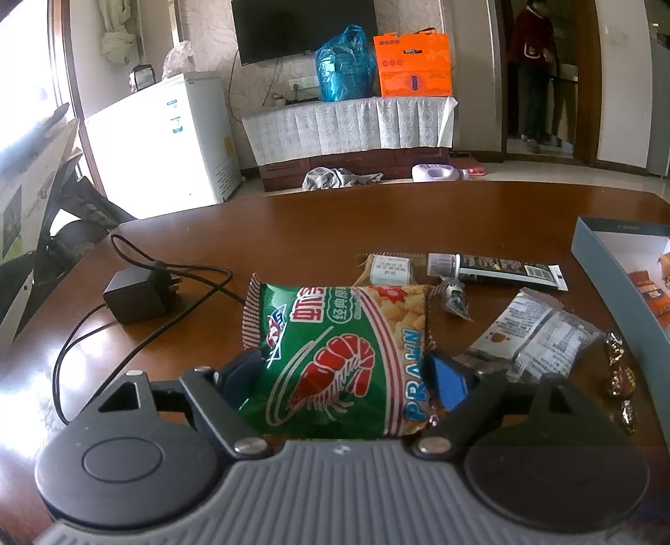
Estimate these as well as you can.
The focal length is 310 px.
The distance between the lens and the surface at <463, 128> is 184.1 centimeters.
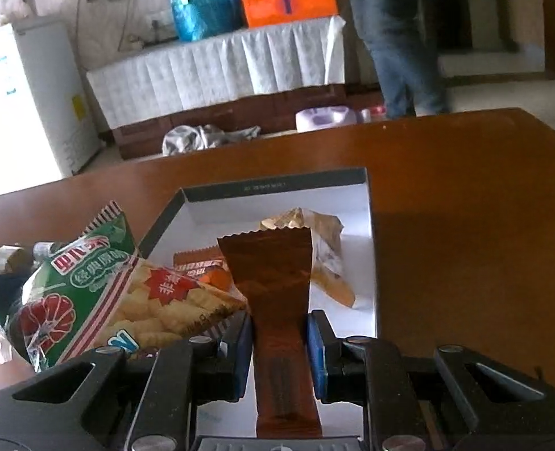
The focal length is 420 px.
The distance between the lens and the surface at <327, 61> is 173.4 centimeters.
